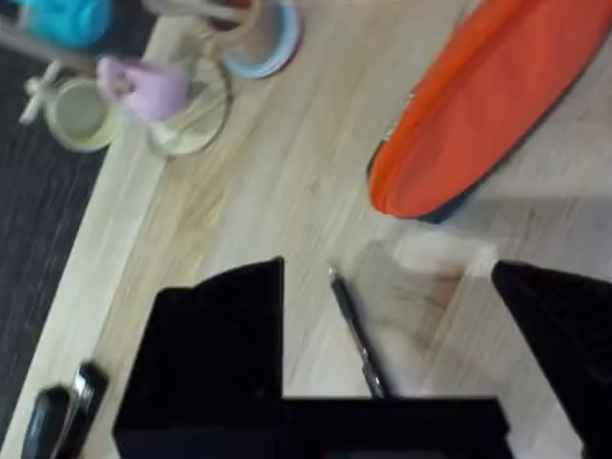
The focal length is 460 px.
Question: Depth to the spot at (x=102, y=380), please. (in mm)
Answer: 505 mm

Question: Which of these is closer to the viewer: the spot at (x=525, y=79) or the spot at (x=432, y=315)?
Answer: the spot at (x=525, y=79)

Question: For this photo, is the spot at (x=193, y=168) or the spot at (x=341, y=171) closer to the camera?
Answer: the spot at (x=341, y=171)

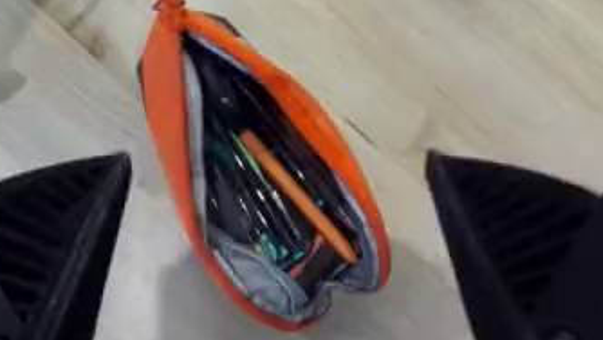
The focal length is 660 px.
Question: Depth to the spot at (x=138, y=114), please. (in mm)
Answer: 471 mm

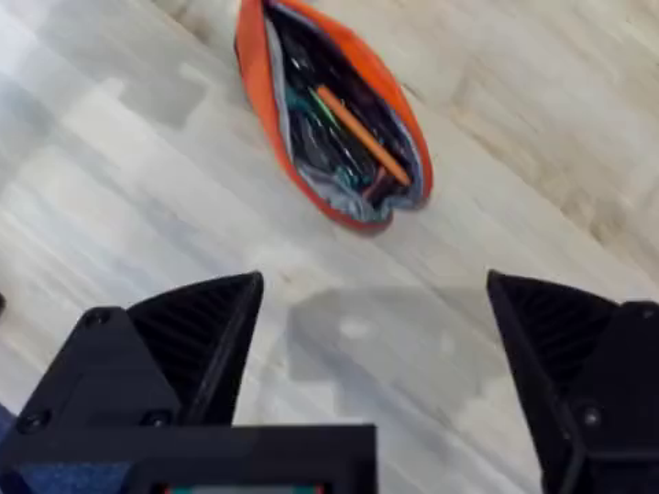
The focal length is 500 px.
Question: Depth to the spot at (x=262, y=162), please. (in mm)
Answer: 470 mm

